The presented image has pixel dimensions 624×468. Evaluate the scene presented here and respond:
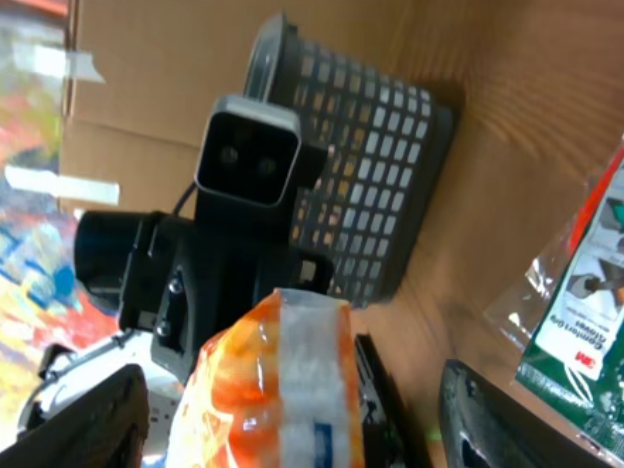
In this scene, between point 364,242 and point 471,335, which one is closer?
point 471,335

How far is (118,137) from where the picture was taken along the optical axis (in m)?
0.907

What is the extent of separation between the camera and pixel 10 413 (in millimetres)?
1201

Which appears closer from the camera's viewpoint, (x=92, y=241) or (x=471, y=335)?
(x=92, y=241)

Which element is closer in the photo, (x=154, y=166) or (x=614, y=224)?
(x=614, y=224)

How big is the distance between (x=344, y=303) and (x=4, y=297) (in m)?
1.193

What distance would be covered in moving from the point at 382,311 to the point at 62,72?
0.733 meters

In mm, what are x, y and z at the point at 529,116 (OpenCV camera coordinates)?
(243, -132, 527)

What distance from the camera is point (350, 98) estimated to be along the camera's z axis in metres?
0.599

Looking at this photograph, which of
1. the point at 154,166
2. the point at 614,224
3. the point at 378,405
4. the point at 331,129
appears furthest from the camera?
the point at 154,166

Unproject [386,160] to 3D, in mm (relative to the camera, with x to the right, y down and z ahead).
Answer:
(103, -102, 644)

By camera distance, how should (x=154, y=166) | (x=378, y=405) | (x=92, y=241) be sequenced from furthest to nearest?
1. (x=154, y=166)
2. (x=378, y=405)
3. (x=92, y=241)

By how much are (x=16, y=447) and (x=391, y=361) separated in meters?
0.689

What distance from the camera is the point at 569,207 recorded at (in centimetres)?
45.4

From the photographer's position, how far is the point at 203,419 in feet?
0.371

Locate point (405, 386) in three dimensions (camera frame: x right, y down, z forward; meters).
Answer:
(0.132, 0.218, 0.663)

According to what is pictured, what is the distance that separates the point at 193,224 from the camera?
0.217 m

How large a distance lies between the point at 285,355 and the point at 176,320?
0.111 meters

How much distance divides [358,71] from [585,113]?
0.270m

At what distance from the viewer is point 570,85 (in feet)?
1.573

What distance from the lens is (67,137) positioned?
895mm

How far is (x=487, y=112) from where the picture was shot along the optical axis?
60.1 centimetres

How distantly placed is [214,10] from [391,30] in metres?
0.342
